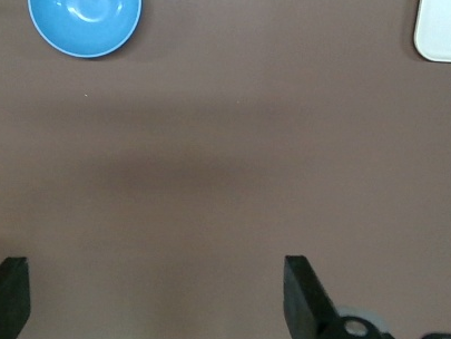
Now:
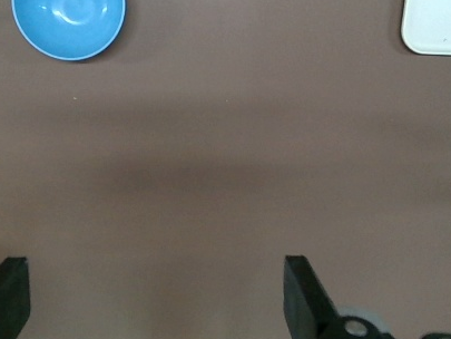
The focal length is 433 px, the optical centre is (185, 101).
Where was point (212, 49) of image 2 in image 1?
[225, 50]
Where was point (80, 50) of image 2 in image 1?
[94, 48]
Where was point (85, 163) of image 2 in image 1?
[94, 160]
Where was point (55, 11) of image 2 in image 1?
[69, 8]
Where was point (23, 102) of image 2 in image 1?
[35, 97]
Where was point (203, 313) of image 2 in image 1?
[207, 314]
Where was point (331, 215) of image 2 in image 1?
[338, 219]
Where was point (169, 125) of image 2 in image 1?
[180, 125]
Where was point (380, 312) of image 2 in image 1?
[383, 317]
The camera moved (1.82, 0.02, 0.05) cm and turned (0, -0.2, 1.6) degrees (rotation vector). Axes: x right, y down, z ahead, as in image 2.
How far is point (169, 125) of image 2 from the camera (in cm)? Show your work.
In image 1: (180, 125)
Lens distortion: small
Corrected for the turn = (180, 125) rotated by (0, 0.2, -1.6) degrees = (182, 125)
Parallax in x = 182 - 169 = 13 px
Pixels from centre = 182 - 185 = -3 px
Depth = (focal length · move right - pixels from centre · move ahead) / parallax = (433 · 1.82 - (-3) · 0.05) / 13 = (788.06 - (-0.15)) / 13 = 788.21 / 13 = 60.6 cm
